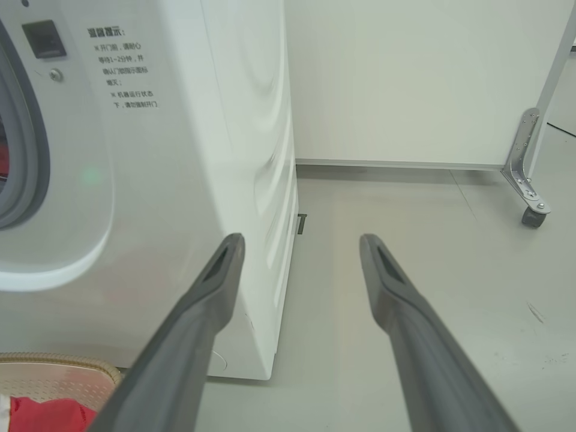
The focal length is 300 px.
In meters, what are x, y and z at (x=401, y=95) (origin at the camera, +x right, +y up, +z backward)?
(0.262, 0.281, -0.680)

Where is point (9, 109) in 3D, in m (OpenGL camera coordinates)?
(-0.197, 0.075, -0.201)

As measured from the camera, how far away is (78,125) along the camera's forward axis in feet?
0.677

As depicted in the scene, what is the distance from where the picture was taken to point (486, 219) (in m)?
0.702

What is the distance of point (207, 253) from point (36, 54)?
176 millimetres

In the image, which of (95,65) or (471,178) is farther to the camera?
(471,178)

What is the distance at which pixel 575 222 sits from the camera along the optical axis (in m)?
0.671

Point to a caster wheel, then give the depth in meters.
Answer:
(533,216), 0.650 meters

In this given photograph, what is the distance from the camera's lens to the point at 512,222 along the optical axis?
0.686 m

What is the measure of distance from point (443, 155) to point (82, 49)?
2.607 ft

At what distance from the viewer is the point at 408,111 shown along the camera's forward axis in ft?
2.306

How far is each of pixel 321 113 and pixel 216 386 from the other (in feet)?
2.028

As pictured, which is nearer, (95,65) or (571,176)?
(95,65)

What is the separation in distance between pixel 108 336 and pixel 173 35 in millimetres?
366

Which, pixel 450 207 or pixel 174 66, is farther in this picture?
pixel 450 207

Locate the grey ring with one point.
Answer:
[26, 149]

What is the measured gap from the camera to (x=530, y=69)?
60.8 cm

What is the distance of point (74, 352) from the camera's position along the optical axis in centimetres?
41.2

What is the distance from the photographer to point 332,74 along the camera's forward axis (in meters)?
0.672
